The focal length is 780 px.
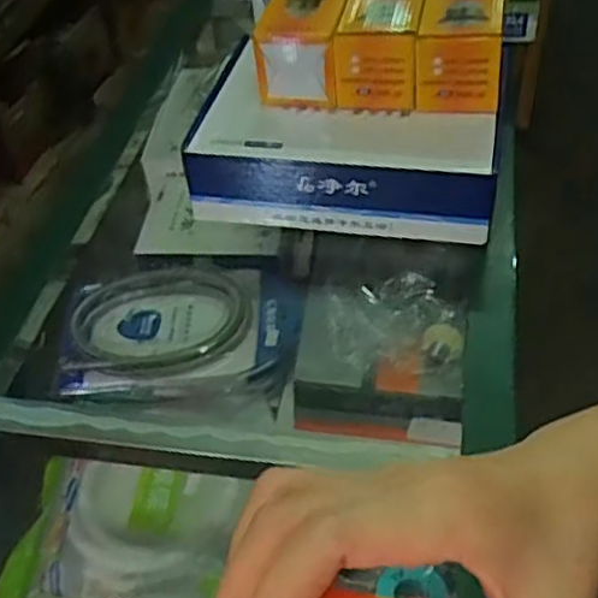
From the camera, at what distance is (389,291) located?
751 mm

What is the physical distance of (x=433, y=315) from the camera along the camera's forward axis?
0.753 meters

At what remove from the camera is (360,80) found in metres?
0.723

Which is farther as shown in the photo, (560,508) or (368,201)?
(368,201)

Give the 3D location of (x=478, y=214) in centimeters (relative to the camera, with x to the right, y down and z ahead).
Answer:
(15.5, -7.3, 67.0)

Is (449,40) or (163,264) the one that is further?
(163,264)

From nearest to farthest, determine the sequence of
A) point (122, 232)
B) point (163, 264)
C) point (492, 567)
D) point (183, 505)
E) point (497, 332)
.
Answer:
point (492, 567), point (497, 332), point (183, 505), point (163, 264), point (122, 232)

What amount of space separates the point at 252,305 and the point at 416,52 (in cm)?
31.3

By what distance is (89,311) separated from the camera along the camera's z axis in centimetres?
87.5

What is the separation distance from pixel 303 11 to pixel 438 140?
0.176 m

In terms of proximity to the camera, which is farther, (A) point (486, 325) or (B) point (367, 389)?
(B) point (367, 389)

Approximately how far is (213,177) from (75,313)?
25.1cm

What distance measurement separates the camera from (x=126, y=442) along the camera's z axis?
1.931 feet

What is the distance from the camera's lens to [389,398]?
0.738m

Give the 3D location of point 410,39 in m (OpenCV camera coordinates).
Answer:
(0.098, -0.226, 0.680)

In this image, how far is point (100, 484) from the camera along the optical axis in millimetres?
770

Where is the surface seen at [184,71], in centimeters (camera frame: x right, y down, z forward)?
(-17.6, -35.2, 121.8)

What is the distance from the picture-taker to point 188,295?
34.23 inches

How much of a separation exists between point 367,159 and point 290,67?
5.19 inches

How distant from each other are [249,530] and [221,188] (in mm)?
526

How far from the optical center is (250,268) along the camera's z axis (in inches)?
34.83

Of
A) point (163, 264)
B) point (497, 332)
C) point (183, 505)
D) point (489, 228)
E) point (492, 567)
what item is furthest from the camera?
point (163, 264)

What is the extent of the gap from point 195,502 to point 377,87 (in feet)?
1.427
